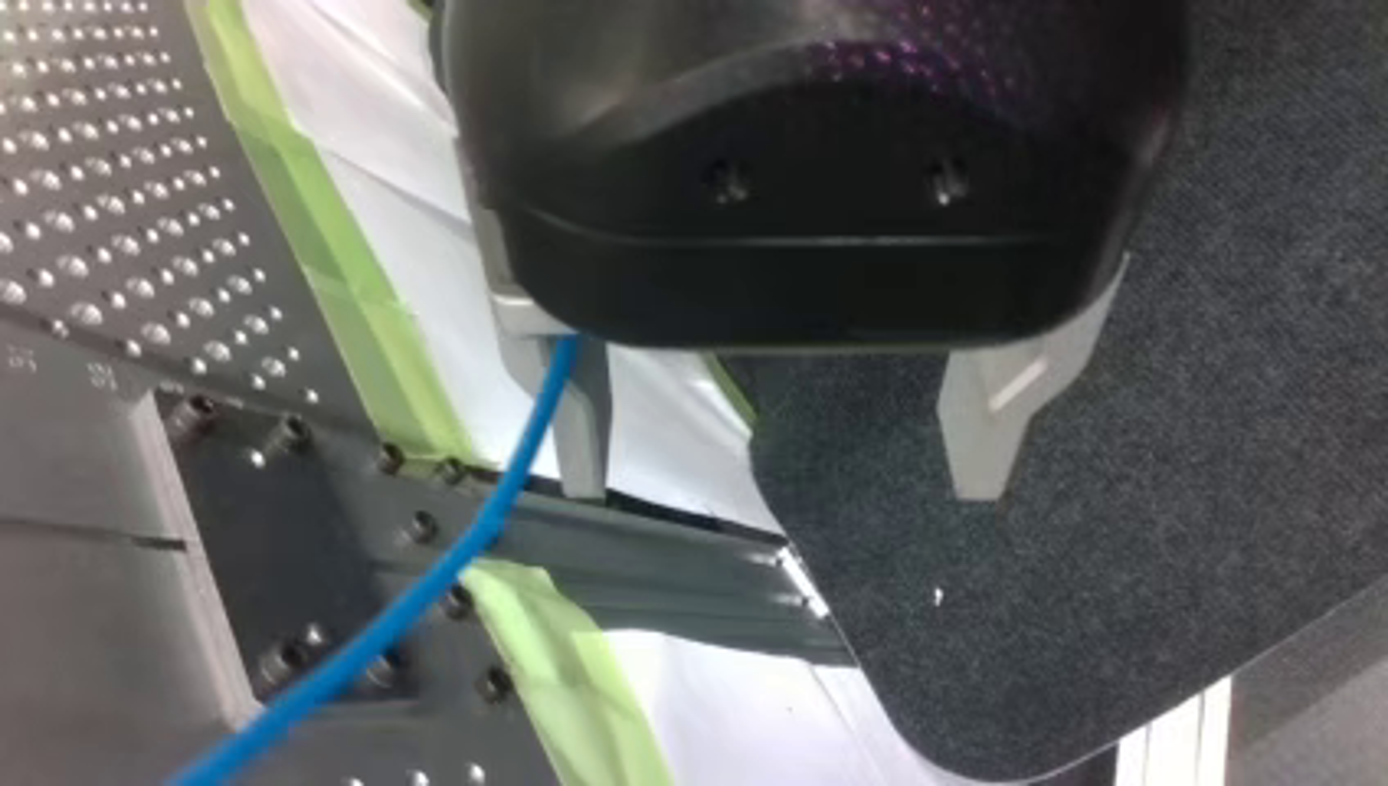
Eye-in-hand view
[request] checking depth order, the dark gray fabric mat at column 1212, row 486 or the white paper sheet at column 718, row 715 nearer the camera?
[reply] the white paper sheet
